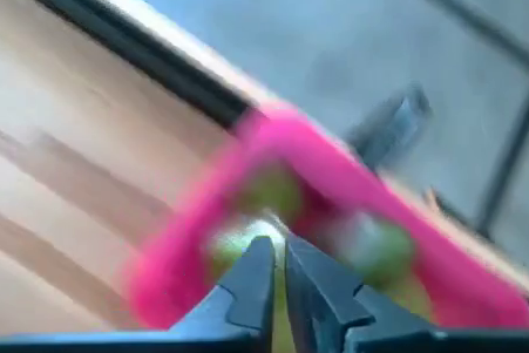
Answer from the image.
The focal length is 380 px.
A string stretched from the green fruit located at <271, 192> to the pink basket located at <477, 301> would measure 5.3 inches.
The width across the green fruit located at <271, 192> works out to 1.0 inches.
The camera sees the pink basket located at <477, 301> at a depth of 8.5 inches.
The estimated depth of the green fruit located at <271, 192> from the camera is 8.2 inches.
